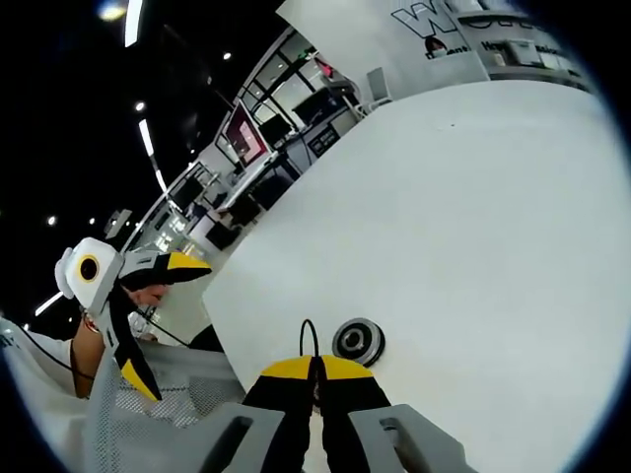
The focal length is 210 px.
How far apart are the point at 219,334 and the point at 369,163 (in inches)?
18.21

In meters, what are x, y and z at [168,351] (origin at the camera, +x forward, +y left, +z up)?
(0.223, 0.219, -0.146)

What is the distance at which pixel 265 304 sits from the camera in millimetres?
298

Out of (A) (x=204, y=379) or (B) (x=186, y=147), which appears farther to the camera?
(B) (x=186, y=147)

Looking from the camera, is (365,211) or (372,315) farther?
(365,211)

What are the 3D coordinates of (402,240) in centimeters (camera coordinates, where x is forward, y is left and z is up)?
(22.3, -9.7, 1.3)

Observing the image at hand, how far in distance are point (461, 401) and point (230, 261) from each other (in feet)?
1.873

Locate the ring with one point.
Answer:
(308, 335)

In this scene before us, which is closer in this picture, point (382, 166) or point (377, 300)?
point (377, 300)

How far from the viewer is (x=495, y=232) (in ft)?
0.488

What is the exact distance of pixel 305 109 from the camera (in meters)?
2.535

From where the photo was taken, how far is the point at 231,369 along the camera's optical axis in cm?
26.3

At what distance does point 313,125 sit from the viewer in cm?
186.9

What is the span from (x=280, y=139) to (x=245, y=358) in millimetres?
2579

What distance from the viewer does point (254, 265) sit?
16.43 inches

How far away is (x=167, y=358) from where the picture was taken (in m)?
0.209

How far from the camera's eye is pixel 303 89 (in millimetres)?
2693

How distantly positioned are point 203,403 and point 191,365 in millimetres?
74
